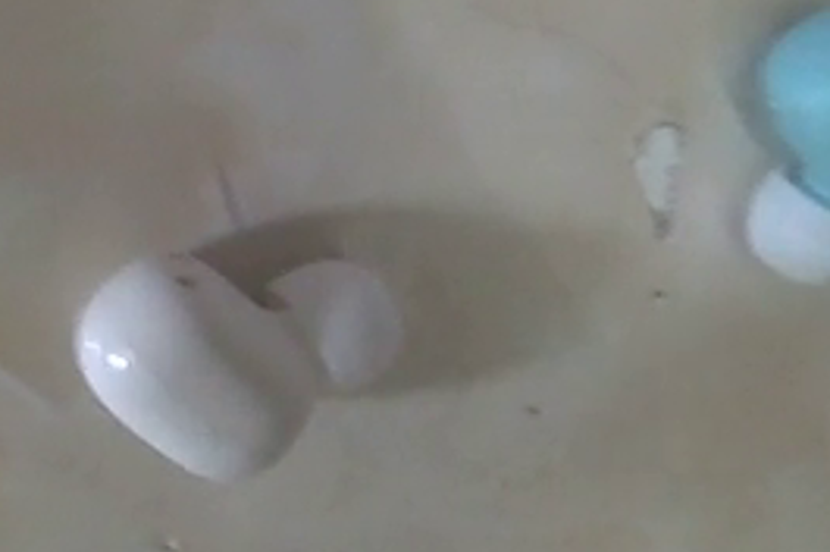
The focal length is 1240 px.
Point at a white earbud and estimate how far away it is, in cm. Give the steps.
Pixel: (214, 374)
Opposite edges: (123, 424), (328, 260)
Apparent span = sqrt((328 - 123)^2 + (424 - 260)^2) = 263 px
Physical span ≈ 2.4 cm
Depth = focal length * physical span / apparent span = 1240 * 2.4 / 263 = 11.3 cm
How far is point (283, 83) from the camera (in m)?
0.106
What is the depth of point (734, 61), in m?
0.118
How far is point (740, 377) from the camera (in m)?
0.133
